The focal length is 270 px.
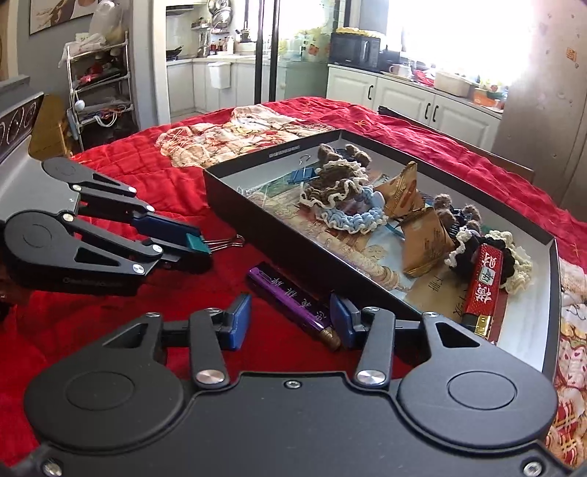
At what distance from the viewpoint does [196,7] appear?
2766 mm

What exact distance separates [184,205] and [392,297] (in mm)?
219

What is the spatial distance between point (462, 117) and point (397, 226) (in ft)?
5.191

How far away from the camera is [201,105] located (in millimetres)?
3215

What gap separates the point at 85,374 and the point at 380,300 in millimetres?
138

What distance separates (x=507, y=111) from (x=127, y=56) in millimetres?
1913

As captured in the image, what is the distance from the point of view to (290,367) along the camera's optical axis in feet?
0.468

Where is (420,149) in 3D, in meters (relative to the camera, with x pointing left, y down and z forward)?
(-0.227, -0.142, 0.427)

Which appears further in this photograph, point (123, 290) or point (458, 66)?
point (458, 66)

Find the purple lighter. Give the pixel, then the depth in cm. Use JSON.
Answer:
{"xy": [294, 301], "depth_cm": 17.2}

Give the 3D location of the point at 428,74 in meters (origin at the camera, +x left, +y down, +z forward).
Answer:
(-0.977, -1.117, 1.540)

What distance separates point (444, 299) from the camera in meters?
0.178

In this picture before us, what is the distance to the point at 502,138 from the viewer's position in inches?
37.10

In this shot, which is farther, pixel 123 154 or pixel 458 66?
pixel 458 66

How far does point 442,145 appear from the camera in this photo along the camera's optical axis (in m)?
0.455

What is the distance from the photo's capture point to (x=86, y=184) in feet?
0.536

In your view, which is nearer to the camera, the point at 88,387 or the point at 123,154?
the point at 88,387

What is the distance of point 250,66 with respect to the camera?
2.225 m
